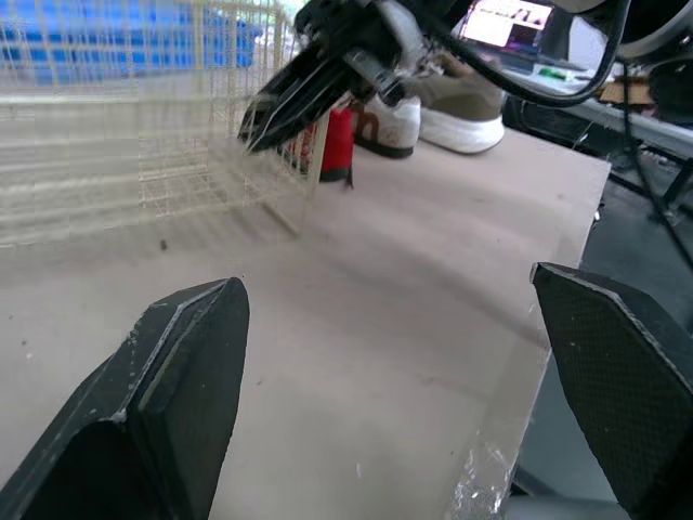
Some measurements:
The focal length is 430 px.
Pixel <44, 291> — depth?
Answer: 0.229 m
Checking: how far is pixel <426, 464> from my camera right now?
Answer: 0.189 m
How far is it from pixel <373, 418> over to pixel <22, 239>?
Answer: 0.229 m
is pixel <383, 399> further away than 0.5 m from cam
Answer: no
I want to know how far pixel <159, 200> is from the camera.
Answer: 0.317 m
What is the Euclidean distance between pixel <383, 399> and pixel <638, 339>?
Answer: 0.160 m
How much larger is the depth of pixel <22, 239> than that of pixel <638, 339>?
Answer: 0.188 m
